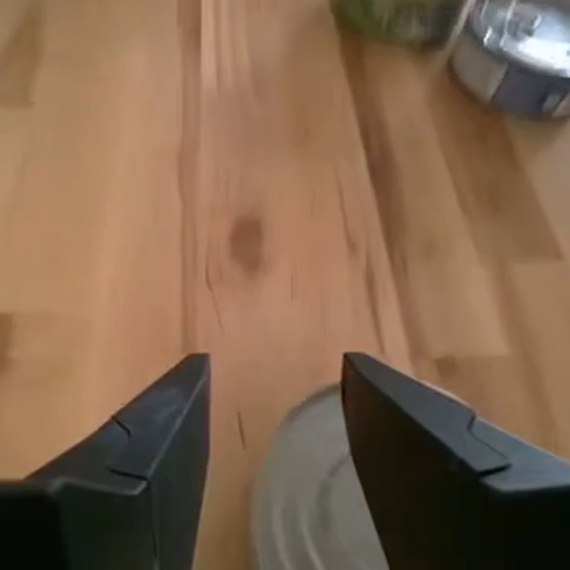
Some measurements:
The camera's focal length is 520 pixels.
1. By how much, and which way, is the silver tin at (539, 46) off to the side of the gripper? Round it. Tell me briefly.
Approximately 16 centimeters to the right.
2. Report the distance the silver tin at (539, 46) lies ahead of the fingertips along the gripper's heading. Round it. Tell me briefly.
22 centimeters in the pointing direction.
3. For alignment with the silver tin at (539, 46), how much vertical motion in the tool frame does the gripper need? Round it. Tell me briefly.
8 centimeters up relative to the gripper axis.
